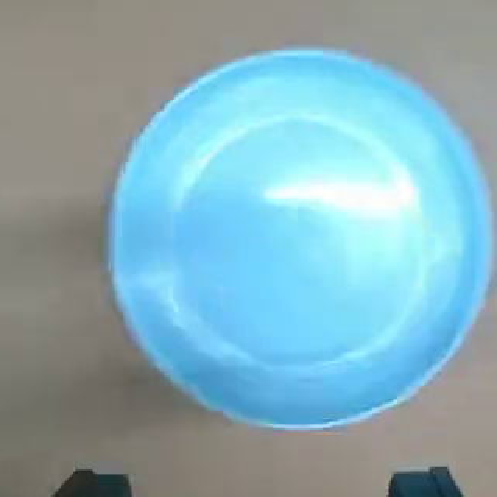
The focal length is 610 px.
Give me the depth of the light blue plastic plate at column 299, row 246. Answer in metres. 0.333m
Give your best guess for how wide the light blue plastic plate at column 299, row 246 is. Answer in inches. 7.9in
